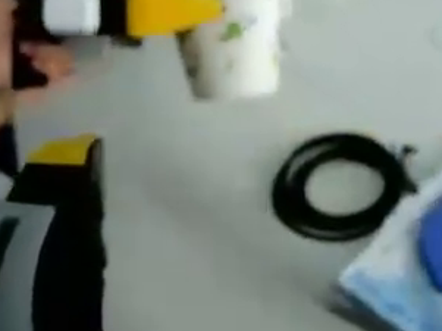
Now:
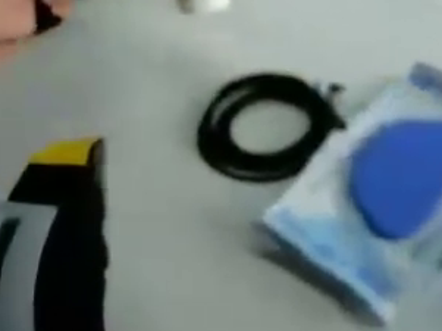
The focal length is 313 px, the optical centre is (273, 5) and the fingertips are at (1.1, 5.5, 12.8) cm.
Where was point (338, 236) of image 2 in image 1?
[407, 295]
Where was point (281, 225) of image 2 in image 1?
[355, 286]
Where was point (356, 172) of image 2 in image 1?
[425, 235]
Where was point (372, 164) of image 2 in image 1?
[441, 226]
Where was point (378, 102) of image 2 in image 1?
out of view
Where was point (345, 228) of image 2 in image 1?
[414, 288]
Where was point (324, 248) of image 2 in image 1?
[394, 307]
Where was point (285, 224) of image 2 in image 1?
[360, 285]
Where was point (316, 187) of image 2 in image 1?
[389, 249]
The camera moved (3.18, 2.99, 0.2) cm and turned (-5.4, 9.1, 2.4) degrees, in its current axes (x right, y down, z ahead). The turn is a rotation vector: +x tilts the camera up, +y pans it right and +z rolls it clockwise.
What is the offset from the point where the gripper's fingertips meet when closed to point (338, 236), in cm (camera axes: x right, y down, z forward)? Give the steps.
In image 1: (407, 295)
Lens distortion: too large to triangulate
Estimated depth ≈ 14.9 cm
Right of the camera ≈ 3.9 cm
Down from the camera ≈ 14.0 cm
Offset = (right, down, depth) - fingertips = (3.9, 14.0, 14.9) - (1.1, 5.5, 12.8) = (2.8, 8.5, 2.1) cm
Between the fingers? no
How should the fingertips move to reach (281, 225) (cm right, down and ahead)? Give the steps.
In image 1: (355, 286)
Lens distortion: too large to triangulate
Estimated depth ≈ 14.6 cm
Right of the camera ≈ 0.4 cm
Down from the camera ≈ 12.5 cm
Offset = (right, down, depth) - fingertips = (0.4, 12.5, 14.6) - (1.1, 5.5, 12.8) = (-0.7, 7.0, 1.8) cm
Between the fingers? no
